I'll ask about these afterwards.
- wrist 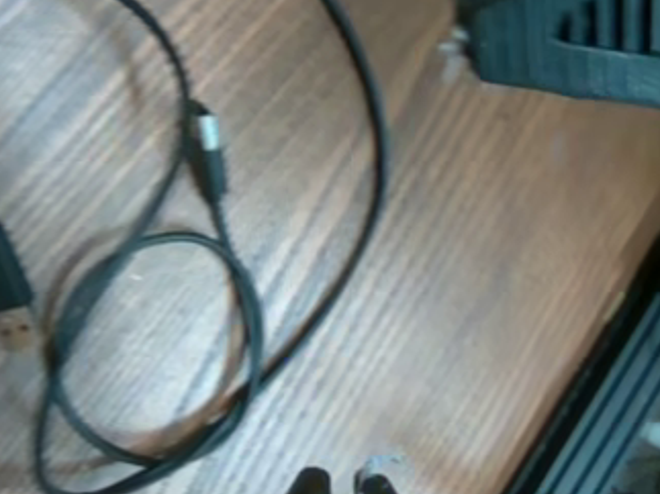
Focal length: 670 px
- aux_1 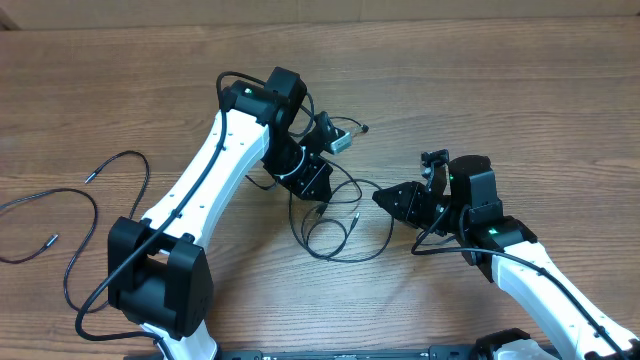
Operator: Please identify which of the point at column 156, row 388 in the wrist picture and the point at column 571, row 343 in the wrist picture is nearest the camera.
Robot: the point at column 156, row 388 in the wrist picture
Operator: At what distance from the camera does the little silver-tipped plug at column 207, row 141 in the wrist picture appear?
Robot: 0.231 meters
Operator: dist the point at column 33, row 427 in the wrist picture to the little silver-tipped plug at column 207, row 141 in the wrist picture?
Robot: 0.111 meters
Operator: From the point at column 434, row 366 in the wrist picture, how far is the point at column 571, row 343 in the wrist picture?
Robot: 0.099 meters
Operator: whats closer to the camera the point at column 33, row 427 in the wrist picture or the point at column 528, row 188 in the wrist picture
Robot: the point at column 33, row 427 in the wrist picture
